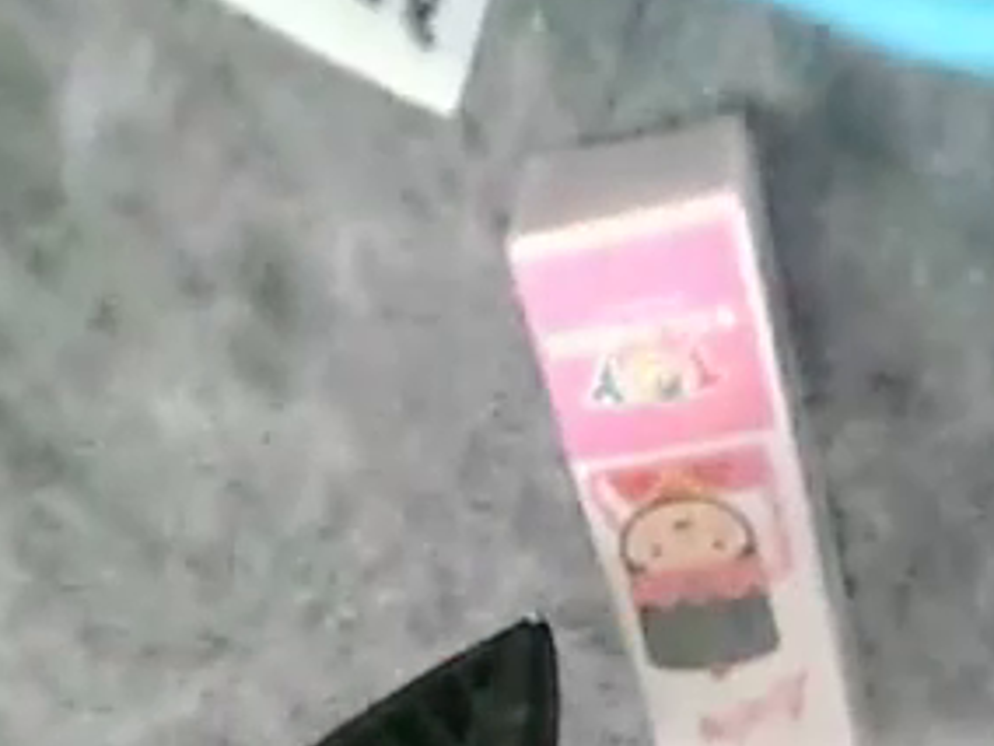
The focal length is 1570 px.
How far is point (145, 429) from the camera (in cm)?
12.7
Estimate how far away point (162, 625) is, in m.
0.136
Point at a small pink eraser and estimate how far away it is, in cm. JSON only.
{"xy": [642, 239], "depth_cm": 10.0}
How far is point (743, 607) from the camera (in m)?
0.114
